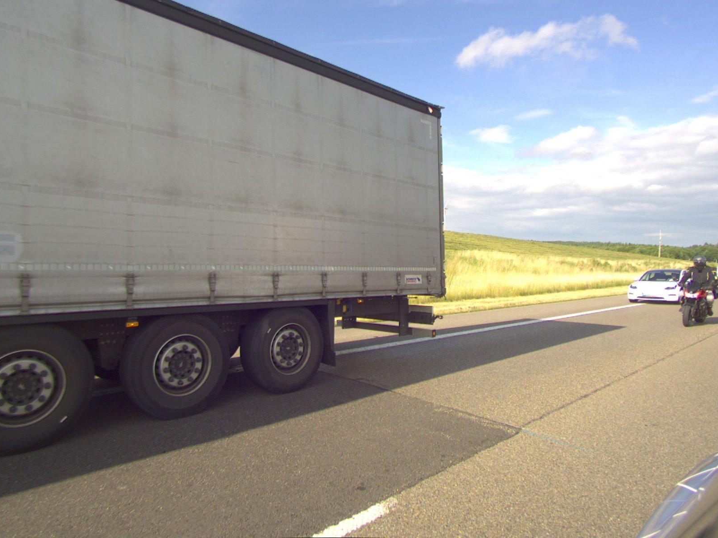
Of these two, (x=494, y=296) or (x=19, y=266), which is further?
(x=494, y=296)

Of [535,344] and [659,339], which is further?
[659,339]

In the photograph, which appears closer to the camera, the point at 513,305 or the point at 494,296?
the point at 513,305

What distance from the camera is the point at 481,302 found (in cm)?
1915

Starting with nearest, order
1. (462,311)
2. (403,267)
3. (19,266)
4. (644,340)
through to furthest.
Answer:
(19,266)
(403,267)
(644,340)
(462,311)

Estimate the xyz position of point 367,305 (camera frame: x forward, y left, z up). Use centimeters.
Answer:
(666, -12, -53)

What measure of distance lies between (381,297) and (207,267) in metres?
3.15

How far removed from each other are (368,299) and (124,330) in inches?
118

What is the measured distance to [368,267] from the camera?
19.7ft

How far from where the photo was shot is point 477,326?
1137cm

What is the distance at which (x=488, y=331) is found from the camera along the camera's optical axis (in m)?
10.5

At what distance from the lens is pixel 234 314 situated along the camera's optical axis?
16.7 ft

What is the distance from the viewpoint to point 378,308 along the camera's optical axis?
6961mm

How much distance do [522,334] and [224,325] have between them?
684 cm

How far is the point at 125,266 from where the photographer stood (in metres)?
3.86

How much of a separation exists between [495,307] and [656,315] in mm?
4780

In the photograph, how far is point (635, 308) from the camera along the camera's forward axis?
1629 centimetres

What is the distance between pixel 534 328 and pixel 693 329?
3633 mm

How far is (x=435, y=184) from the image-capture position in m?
7.13

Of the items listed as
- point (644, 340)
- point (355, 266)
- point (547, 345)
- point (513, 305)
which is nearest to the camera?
point (355, 266)

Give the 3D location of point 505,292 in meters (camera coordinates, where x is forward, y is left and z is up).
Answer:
(23.47, -7.54, -1.19)

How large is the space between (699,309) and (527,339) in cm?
588

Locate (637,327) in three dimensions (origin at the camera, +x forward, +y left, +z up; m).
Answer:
(11.25, -6.75, -1.36)
